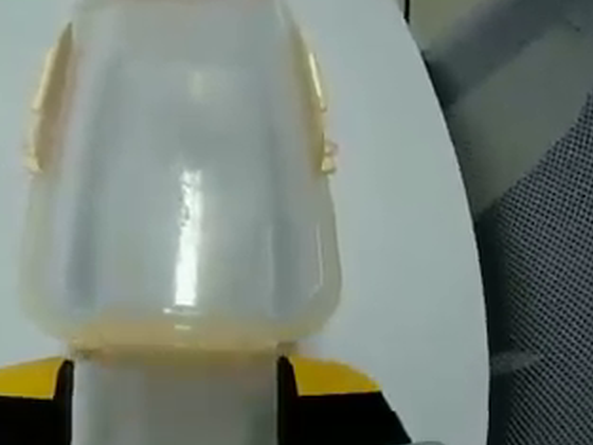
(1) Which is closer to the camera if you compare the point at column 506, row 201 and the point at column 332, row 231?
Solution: The point at column 332, row 231.
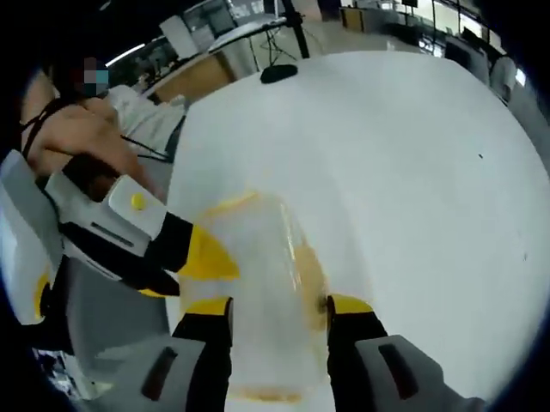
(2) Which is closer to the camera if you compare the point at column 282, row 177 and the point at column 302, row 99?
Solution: The point at column 282, row 177.
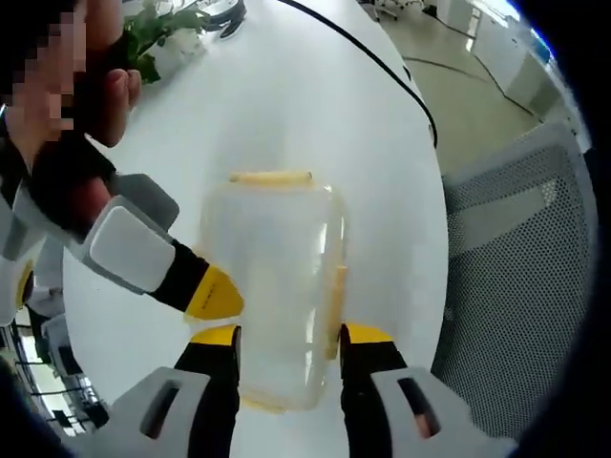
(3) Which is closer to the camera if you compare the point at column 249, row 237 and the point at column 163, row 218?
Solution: The point at column 163, row 218.
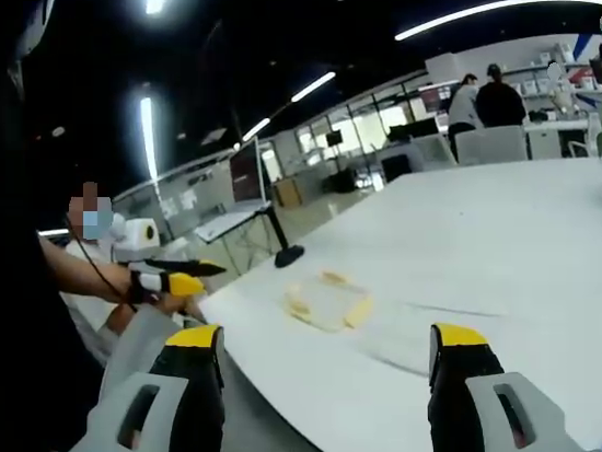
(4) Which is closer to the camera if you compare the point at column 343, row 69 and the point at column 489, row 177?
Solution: The point at column 489, row 177.
